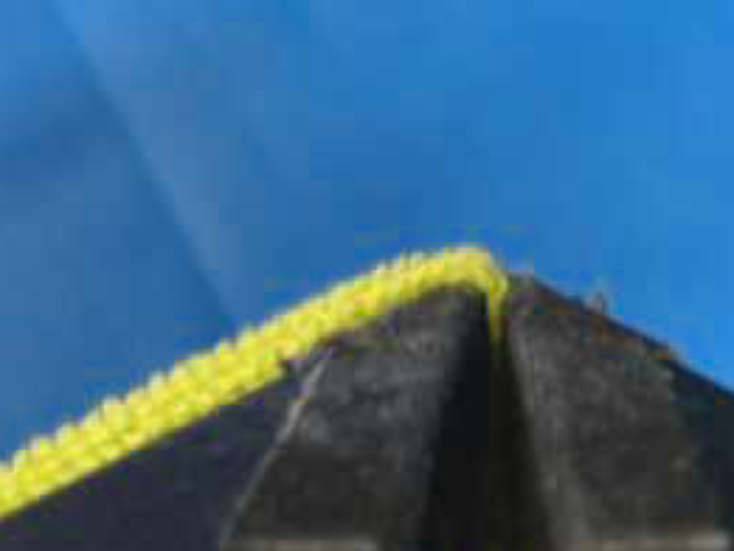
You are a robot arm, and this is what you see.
I need the depth offset of the surface at [302, 229] relative to the surface at [364, 372], please. (Unit: meters) Format: JSON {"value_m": 0.216}
From where this photo was taken, how far away is the surface at [310, 234]? (Unit: meters) Format: JSON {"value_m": 0.336}
The surface at [431, 330] or the surface at [105, 35], which one's closer? Format: JSON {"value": "surface at [431, 330]"}
Let me know the depth of the surface at [305, 518]. (Unit: meters) Format: JSON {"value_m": 0.092}
